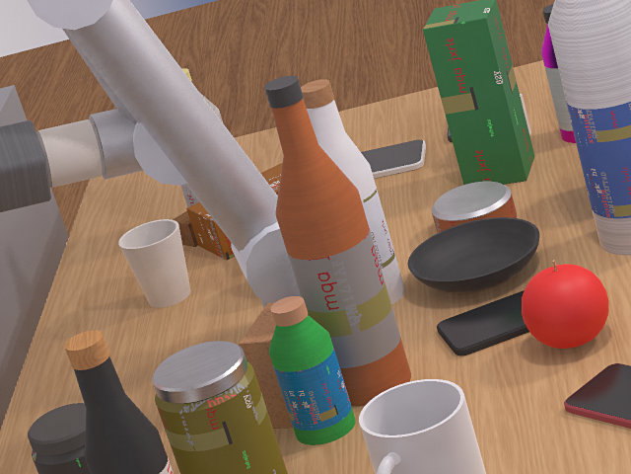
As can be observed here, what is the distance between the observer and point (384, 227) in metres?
1.856

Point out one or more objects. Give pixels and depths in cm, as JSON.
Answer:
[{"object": "bottle", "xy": [334, 253], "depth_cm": 164.2}, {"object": "bowl", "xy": [475, 255], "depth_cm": 191.0}]

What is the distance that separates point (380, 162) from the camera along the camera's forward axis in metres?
2.203

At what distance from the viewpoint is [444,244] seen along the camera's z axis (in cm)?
191.8

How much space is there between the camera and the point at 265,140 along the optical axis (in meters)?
2.401

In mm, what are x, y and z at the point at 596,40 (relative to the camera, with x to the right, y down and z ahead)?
(258, -179, 1737)

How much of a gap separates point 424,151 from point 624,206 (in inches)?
17.31

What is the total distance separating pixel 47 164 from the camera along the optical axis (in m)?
1.701

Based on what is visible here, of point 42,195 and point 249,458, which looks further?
point 42,195

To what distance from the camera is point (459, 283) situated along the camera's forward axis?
1.811 m

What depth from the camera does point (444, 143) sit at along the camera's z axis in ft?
7.297

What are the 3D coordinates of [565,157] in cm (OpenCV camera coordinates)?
(27.5, -8.7, 208.8)

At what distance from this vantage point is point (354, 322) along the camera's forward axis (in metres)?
1.668

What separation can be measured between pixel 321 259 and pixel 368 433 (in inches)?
9.08

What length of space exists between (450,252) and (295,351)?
13.27 inches

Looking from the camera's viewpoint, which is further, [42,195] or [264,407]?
[42,195]

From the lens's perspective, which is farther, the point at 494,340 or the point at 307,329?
the point at 494,340

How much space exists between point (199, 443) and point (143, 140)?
30.8 cm
